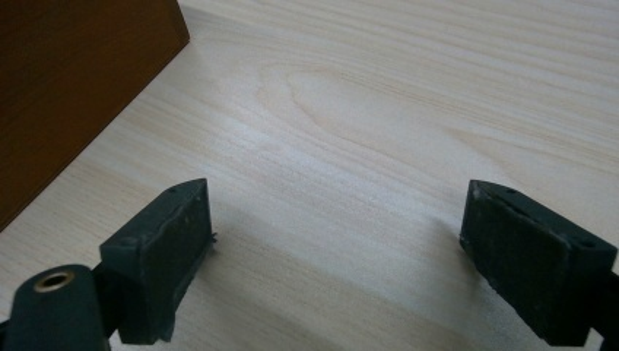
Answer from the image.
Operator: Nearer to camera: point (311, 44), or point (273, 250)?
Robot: point (273, 250)
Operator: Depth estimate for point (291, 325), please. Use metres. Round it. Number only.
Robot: 0.09
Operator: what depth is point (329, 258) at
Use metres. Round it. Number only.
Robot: 0.10
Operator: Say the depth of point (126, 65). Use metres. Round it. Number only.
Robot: 0.12
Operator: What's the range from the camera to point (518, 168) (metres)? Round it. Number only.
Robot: 0.11
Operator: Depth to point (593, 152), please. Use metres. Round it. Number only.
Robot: 0.12
